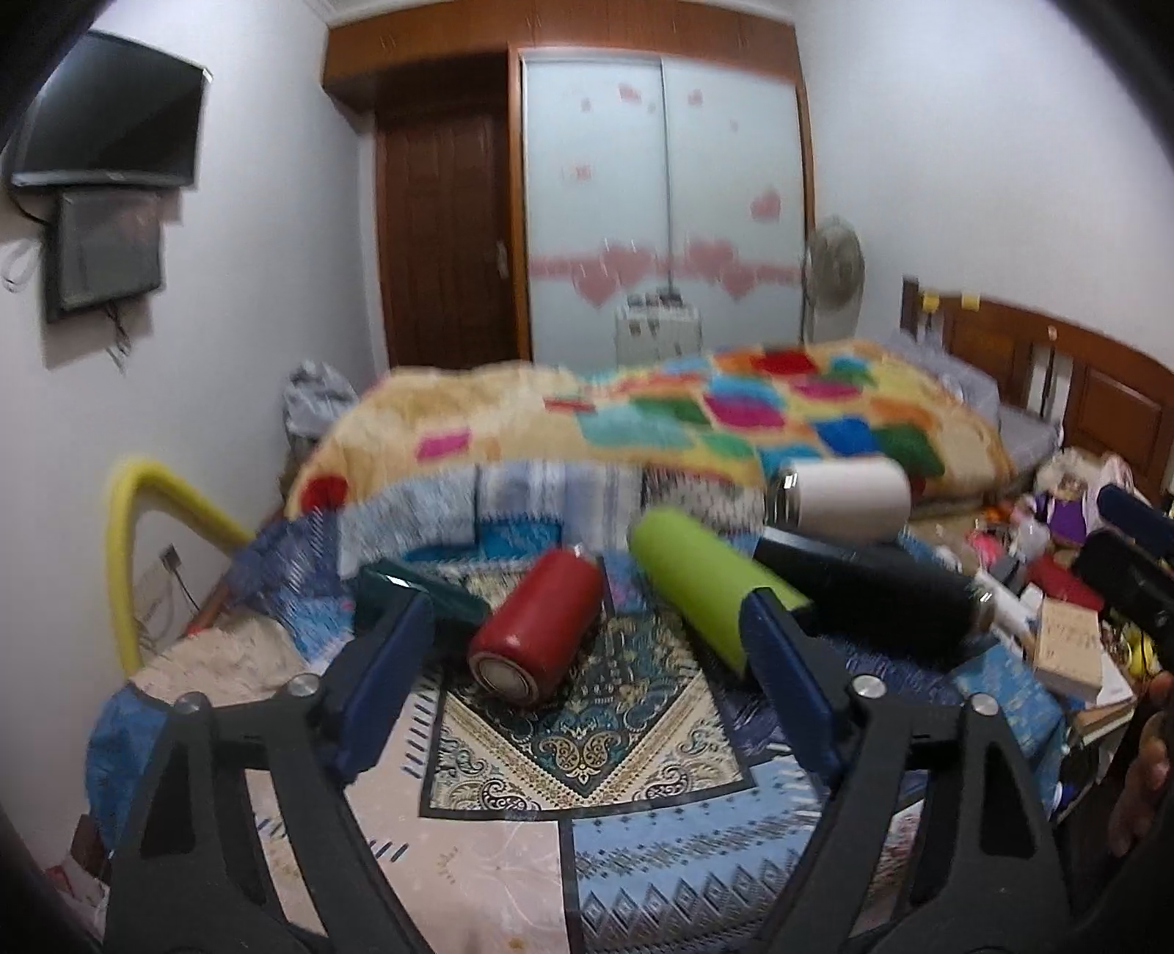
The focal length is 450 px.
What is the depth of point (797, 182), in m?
1.848
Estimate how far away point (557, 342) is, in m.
2.162
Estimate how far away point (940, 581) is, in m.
0.248
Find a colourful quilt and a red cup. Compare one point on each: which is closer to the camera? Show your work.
Colourful quilt: at (731, 415), depth ≈ 83.9 cm
Red cup: at (523, 650), depth ≈ 24.6 cm
Comparison: 24.6 < 83.9
Answer: red cup
